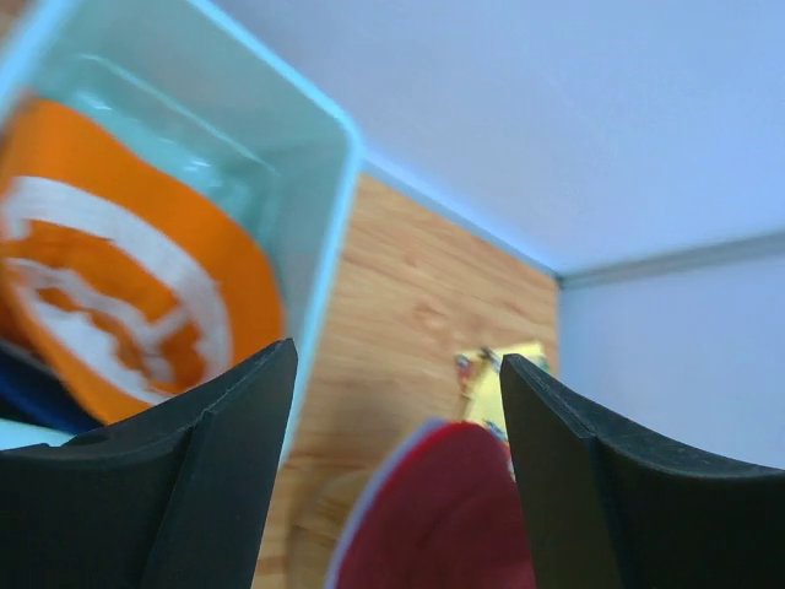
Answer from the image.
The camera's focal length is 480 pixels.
If a person has spotted the orange hat at [135, 287], is looking rightward in the picture the right advice for finding the maroon hat at [443, 522]?
(A) yes
(B) no
A
If I put my fingers on the left side of the maroon hat at [443, 522], from the camera's view, are they between the maroon hat at [443, 522] and the orange hat at [135, 287]?
(A) no
(B) yes
B
If this photo were rotated 180 degrees, which would then sit nearer the top edge, the maroon hat at [443, 522] or the orange hat at [135, 287]?
(A) the maroon hat
(B) the orange hat
A
